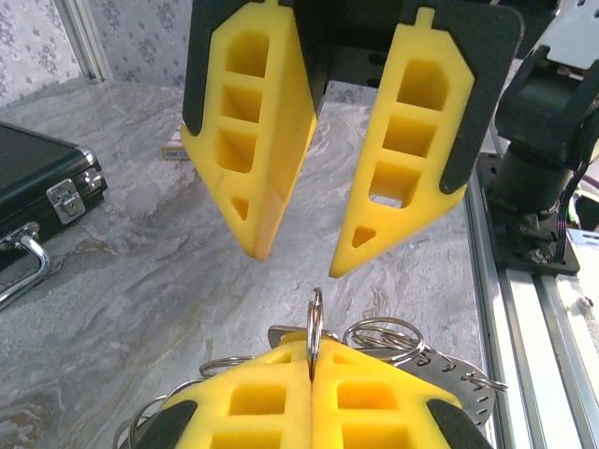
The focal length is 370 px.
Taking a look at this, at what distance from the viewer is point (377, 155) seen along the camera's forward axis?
8.6cm

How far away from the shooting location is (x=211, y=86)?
0.091 m

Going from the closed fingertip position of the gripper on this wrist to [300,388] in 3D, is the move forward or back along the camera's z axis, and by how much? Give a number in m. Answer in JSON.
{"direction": "back", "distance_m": 0.025}

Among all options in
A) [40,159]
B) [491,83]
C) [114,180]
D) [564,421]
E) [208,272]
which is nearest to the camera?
[491,83]

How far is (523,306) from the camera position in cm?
30.2

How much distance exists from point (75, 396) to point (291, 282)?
17.4 cm

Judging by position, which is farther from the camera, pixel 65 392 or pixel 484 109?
pixel 65 392

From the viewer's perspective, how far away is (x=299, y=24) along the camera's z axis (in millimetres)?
92

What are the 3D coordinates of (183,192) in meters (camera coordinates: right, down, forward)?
(-0.137, -0.038, 0.419)

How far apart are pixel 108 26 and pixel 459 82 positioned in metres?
0.849

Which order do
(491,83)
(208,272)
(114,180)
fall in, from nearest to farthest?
(491,83) → (208,272) → (114,180)

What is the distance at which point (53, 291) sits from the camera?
31.1 centimetres

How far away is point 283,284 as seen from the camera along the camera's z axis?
31.8 cm

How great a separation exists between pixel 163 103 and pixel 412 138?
1.998 feet

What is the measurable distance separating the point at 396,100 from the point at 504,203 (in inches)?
13.69

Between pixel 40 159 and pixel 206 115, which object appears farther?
pixel 40 159

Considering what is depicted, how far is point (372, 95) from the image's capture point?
0.669 meters

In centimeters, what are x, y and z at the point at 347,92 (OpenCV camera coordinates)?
(8.0, -24.5, 67.5)

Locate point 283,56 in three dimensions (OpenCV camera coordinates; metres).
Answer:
(-0.005, -0.040, 0.087)

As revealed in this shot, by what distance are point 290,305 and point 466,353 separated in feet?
0.453

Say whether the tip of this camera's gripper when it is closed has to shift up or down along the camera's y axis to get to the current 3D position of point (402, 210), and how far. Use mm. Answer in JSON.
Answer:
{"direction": "up", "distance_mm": 38}

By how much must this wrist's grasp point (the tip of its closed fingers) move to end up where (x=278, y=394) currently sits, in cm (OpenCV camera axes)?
(-0.6, -0.2, -2.2)

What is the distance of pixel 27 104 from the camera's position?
1.993ft

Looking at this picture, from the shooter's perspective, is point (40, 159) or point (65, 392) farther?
point (40, 159)

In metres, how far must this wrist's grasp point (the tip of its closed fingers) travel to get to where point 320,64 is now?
0.095

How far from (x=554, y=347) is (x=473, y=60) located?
27.9 cm

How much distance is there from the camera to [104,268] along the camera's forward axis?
0.330 m
